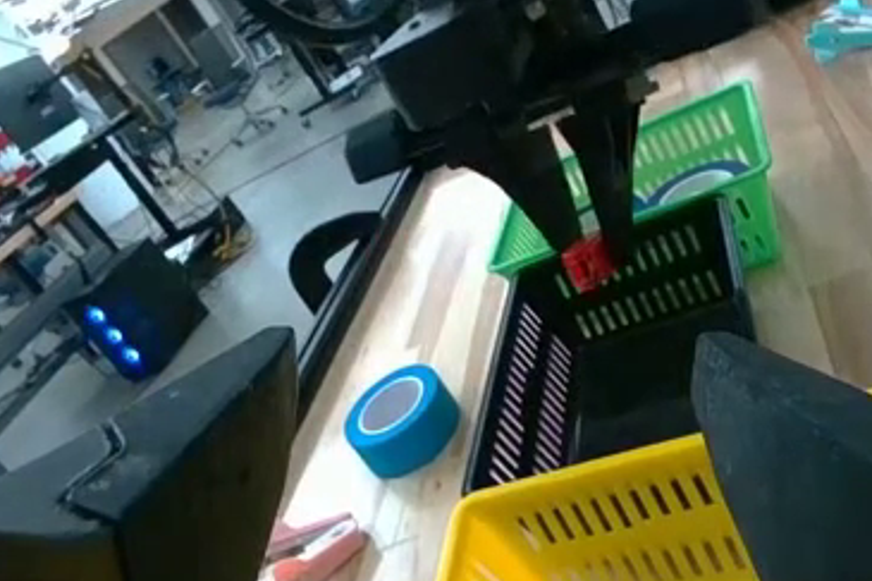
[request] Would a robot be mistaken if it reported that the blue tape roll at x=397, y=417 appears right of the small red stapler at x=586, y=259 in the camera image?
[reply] yes
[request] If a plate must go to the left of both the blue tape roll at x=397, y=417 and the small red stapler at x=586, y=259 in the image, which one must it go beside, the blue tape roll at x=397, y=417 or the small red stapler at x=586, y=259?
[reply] the blue tape roll
